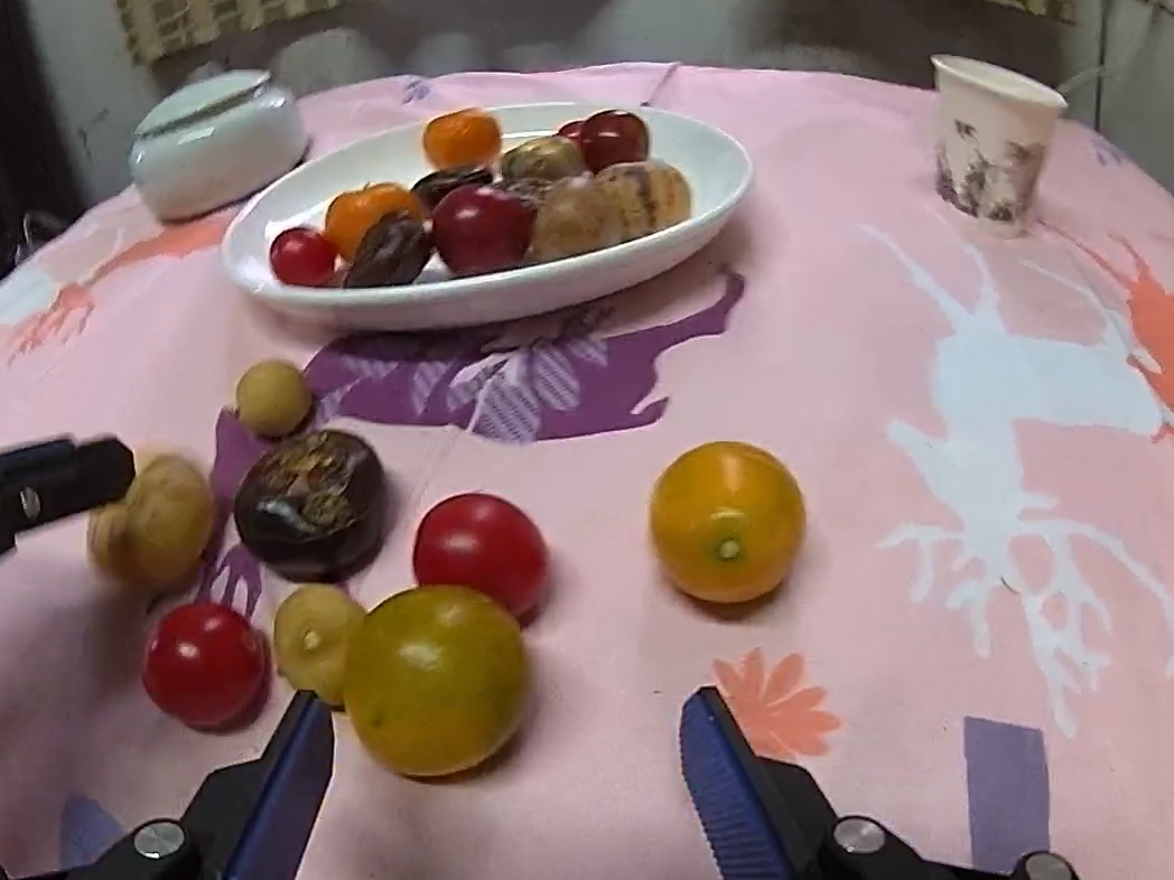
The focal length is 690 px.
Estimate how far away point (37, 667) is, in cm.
17.9
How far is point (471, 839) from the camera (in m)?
0.134
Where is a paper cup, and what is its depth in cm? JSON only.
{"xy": [996, 116], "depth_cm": 21.7}
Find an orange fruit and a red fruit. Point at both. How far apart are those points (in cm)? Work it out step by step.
Orange fruit: at (728, 511), depth ≈ 14.3 cm
Red fruit: at (473, 541), depth ≈ 15.6 cm
Gap in the image plane ≈ 5.5 cm
Depth gap = 15.6 - 14.3 = 1.3 cm
Straight-line distance = √(gap in the image plane² + depth gap²) = √(5.5² + 1.3²) = 5.7 cm
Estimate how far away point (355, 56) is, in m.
0.957
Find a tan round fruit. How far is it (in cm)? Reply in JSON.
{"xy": [317, 623], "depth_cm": 14.8}
